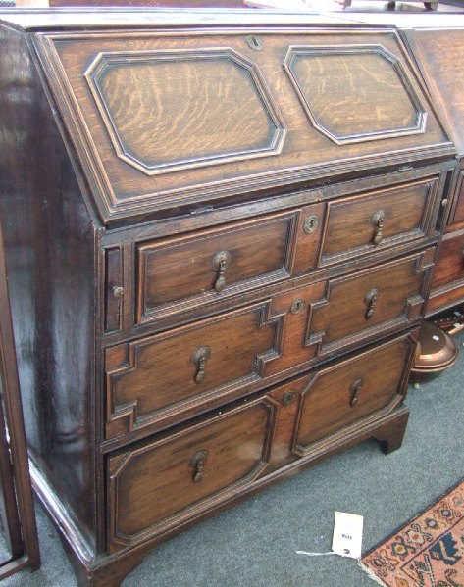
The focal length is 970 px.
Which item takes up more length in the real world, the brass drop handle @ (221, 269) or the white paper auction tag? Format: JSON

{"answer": "white paper auction tag"}

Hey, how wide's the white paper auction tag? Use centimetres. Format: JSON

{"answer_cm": 6}

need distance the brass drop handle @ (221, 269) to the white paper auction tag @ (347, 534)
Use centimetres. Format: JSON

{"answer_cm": 77}

